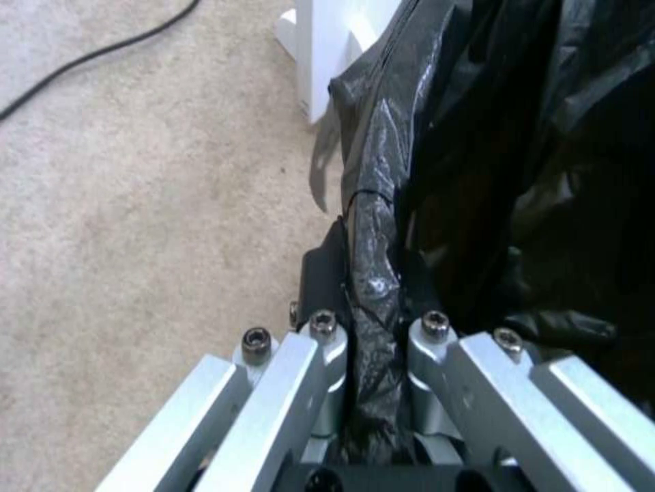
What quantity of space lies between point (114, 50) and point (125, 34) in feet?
0.100

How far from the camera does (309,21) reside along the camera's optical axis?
352mm

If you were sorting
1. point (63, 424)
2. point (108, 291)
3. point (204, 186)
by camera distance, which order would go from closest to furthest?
point (63, 424)
point (108, 291)
point (204, 186)

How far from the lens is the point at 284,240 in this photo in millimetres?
407

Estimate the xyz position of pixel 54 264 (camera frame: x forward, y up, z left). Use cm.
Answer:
(37.7, -1.7, 31.7)

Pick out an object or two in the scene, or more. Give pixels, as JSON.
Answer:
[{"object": "black bag", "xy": [477, 170]}]

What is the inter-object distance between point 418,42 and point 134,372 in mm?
356

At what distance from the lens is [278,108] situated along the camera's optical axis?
0.481 m

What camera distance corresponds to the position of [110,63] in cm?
49.2

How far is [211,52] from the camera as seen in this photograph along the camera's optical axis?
0.512 metres

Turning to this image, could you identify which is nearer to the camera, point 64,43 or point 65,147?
point 65,147

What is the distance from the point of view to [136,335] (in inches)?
13.95

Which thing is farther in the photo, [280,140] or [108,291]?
[280,140]

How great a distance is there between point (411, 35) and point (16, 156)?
1.744 feet

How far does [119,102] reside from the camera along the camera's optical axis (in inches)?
18.37

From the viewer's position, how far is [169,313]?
36.5 centimetres

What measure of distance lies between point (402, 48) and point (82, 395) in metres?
0.383

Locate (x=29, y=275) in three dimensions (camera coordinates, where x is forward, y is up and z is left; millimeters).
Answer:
(371, -26, 340)
